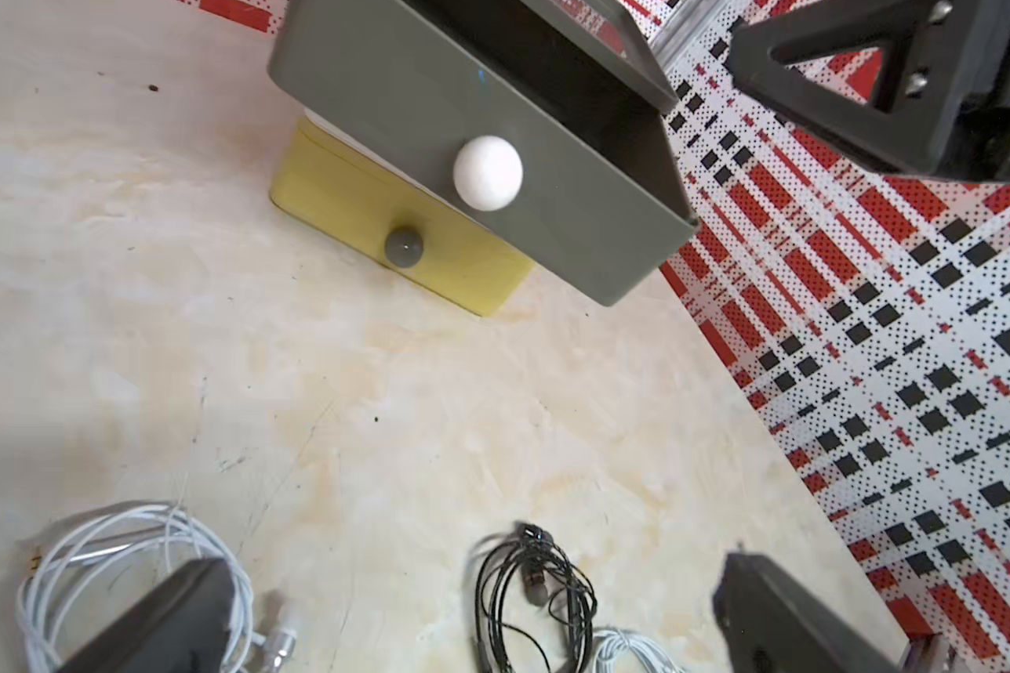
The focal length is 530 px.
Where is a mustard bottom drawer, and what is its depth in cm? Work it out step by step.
Pixel: (337, 190)
Opposite edges: (285, 158), (508, 296)
Apparent size = √((508 - 285)² + (296 - 158)²) = 262 px
Physical size ≈ 19.3 cm
Distance = focal length · physical size / apparent size = 530 · 19.3 / 262 = 39.0 cm
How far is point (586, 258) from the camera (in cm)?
25.0
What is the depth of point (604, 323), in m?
0.560
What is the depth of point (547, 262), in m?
0.254
